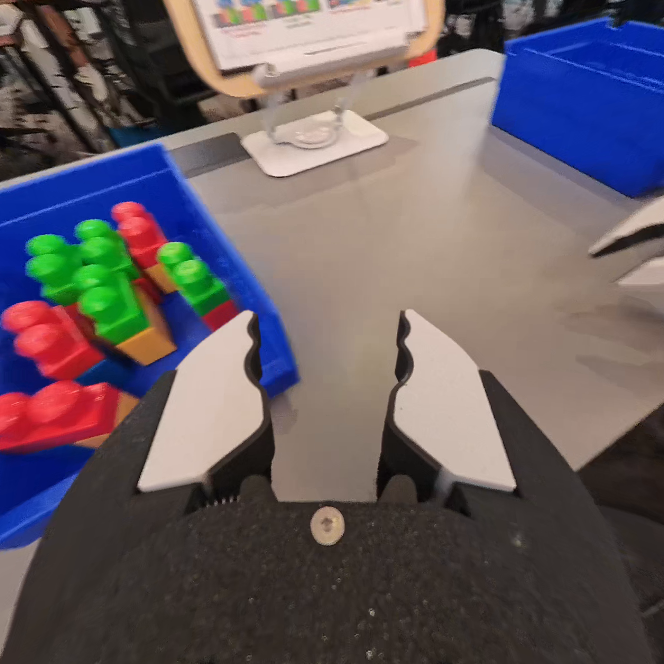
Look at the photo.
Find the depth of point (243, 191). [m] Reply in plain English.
In camera coordinates, point (243, 191) has a depth of 0.426 m.

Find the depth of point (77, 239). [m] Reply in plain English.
In camera coordinates, point (77, 239) has a depth of 0.311 m.

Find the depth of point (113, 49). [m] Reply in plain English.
In camera coordinates, point (113, 49) has a depth of 1.325 m.

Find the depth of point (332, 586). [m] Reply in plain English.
In camera coordinates, point (332, 586) has a depth of 0.042 m.

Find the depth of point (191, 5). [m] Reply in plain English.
In camera coordinates, point (191, 5) has a depth of 0.287 m.

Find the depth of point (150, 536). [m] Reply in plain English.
In camera coordinates, point (150, 536) has a depth of 0.051 m.

